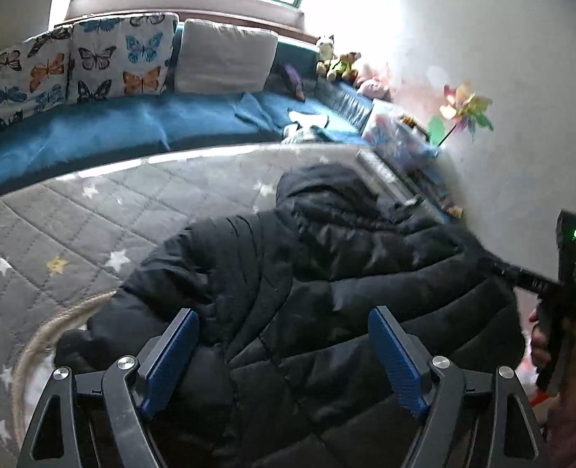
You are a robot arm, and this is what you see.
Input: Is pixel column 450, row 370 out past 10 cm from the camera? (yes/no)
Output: No.
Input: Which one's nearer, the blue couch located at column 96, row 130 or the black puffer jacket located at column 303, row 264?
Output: From the camera's viewpoint, the closer of the blue couch located at column 96, row 130 and the black puffer jacket located at column 303, row 264 is the black puffer jacket.
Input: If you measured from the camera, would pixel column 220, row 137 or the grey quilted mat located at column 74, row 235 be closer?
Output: From the camera's viewpoint, the closer of pixel column 220, row 137 and the grey quilted mat located at column 74, row 235 is the grey quilted mat located at column 74, row 235.
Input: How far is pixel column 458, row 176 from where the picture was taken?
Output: From the viewpoint of this photo, pixel column 458, row 176 is 110.8 cm away.
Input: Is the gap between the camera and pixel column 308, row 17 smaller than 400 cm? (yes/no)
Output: Yes.
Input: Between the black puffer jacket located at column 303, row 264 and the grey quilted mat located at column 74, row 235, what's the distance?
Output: Between the black puffer jacket located at column 303, row 264 and the grey quilted mat located at column 74, row 235, the distance is 28.7 cm.
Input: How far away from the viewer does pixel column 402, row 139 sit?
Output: From the lens, pixel column 402, row 139 is about 104.3 cm away.
